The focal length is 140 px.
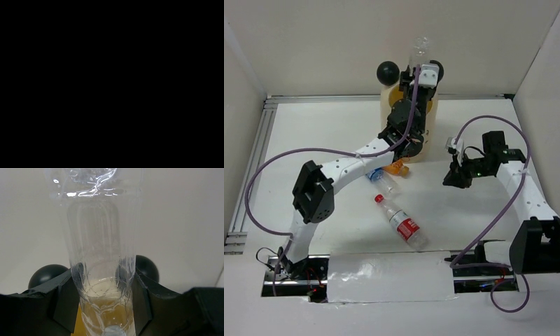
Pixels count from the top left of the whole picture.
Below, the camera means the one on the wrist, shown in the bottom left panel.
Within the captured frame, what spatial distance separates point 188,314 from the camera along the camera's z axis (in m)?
0.041

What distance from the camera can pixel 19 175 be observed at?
14.47 inches

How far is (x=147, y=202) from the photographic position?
435 millimetres

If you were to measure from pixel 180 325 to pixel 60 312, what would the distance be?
0.223 ft

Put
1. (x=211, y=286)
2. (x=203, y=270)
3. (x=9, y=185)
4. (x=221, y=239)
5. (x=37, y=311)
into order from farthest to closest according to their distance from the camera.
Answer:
(x=211, y=286), (x=203, y=270), (x=221, y=239), (x=9, y=185), (x=37, y=311)

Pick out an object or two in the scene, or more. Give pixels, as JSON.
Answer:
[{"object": "bottle", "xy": [102, 238]}]

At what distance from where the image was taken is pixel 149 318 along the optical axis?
0.228 ft

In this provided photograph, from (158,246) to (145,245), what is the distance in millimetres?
55

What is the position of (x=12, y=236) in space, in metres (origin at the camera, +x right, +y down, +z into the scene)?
(-0.327, -0.054, 0.447)

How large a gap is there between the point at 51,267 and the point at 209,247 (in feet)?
1.927

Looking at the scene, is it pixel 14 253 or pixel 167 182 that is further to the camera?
pixel 14 253

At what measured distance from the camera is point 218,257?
57.6 centimetres

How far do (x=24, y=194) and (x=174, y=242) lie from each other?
520 millimetres

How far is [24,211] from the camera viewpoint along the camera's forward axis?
0.413 m

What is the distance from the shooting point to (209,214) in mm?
477

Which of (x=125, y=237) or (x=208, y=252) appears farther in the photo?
(x=208, y=252)

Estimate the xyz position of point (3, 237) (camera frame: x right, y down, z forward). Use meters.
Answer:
(-0.355, -0.052, 0.445)

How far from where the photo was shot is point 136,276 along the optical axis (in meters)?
0.110
